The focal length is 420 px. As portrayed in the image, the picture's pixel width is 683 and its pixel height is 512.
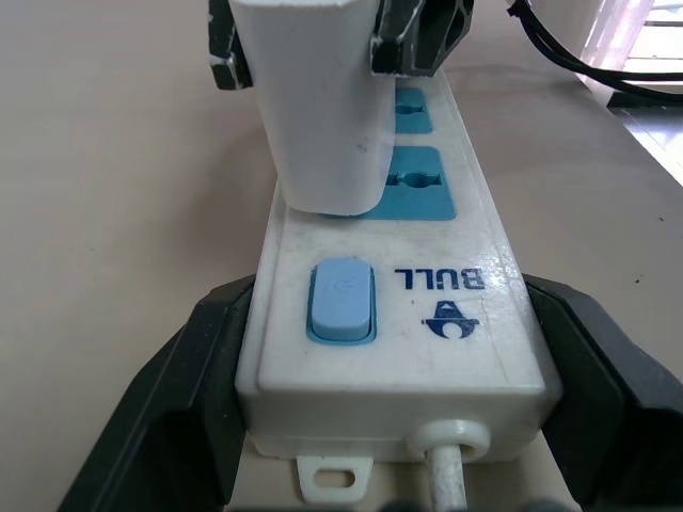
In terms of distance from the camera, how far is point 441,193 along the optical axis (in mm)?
108

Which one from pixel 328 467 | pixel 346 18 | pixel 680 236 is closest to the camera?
pixel 346 18

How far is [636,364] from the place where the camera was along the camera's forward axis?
0.06 m

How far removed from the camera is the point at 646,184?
0.17 metres

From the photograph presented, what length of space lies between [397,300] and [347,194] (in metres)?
0.03

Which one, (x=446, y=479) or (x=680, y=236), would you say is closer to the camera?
(x=446, y=479)

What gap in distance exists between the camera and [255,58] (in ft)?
0.22

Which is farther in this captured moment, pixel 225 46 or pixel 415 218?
pixel 415 218

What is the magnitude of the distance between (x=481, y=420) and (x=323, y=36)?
0.235ft

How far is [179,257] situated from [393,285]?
0.261 ft

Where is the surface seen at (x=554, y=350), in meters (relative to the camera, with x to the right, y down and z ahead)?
(0.039, 0.017, 0.077)

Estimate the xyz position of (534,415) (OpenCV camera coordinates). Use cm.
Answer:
(3.5, 2.9, 7.6)

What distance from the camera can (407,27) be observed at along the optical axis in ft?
0.21

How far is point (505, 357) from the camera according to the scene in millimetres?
76

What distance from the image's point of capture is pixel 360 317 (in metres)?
0.08

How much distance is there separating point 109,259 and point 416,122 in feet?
0.35

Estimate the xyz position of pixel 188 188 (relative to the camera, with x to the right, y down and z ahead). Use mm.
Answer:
(-59, -27, 160)

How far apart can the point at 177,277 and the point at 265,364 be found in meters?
0.07

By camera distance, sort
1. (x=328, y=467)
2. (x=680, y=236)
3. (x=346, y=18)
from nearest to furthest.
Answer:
(x=346, y=18) < (x=328, y=467) < (x=680, y=236)

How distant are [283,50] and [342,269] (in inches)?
1.62

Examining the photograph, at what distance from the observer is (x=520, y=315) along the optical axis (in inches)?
3.23

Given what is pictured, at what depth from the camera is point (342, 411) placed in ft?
0.25

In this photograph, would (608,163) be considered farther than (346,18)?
Yes
